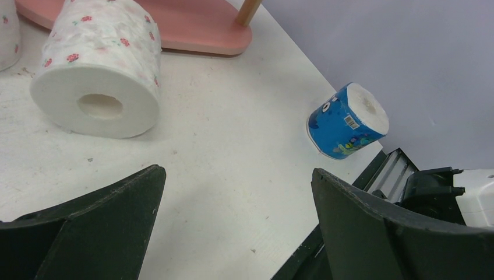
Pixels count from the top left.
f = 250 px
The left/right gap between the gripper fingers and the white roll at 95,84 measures 12.9 cm to the left.
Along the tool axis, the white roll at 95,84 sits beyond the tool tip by 9.6 cm.
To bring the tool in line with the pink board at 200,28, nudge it left.
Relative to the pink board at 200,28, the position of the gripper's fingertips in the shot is lower.
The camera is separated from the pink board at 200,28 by 44.1 cm.
